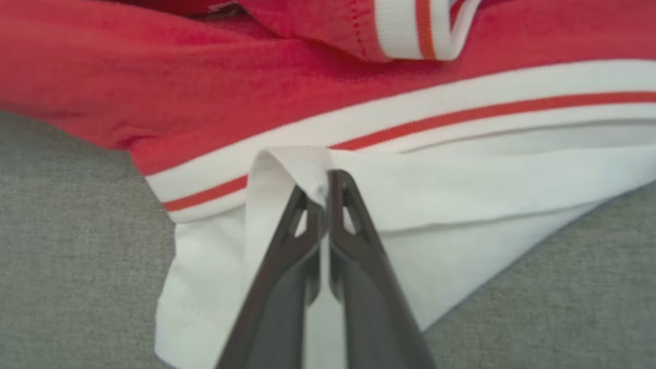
Q1. depth of point x=413, y=193
[centimeters]
A1. 10.4

Q2. How far is the garment near x=310, y=61 from where the picture was taken in centimeters?
A2. 11.1

Q3. Tell me the distance between the camera and point x=580, y=344. [centimeters]
A3. 10.3

Q4. Point x=637, y=92 and point x=91, y=355: which one is nearer to the camera?
A4. point x=637, y=92

Q5. How far is point x=312, y=96 from me, looking through this camera in centimeters?
A5. 11.1

